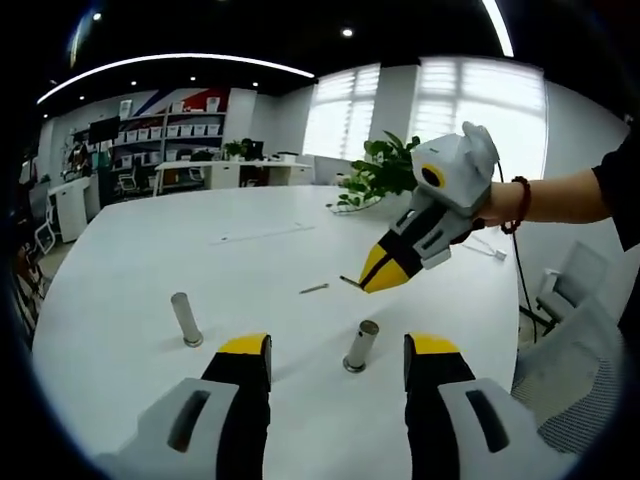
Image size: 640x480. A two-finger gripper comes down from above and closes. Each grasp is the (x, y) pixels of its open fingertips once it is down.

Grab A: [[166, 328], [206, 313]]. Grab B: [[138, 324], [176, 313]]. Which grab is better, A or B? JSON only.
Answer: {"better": "A", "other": "finger_hits_object"}

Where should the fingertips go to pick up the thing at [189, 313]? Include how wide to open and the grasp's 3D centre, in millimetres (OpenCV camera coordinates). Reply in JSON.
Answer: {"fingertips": [[163, 333], [207, 306]], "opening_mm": 66, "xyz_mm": [-157, 81, 175]}

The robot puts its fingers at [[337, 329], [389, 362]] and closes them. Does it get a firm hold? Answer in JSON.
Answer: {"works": true}

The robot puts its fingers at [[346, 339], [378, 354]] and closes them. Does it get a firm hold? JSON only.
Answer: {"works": true}

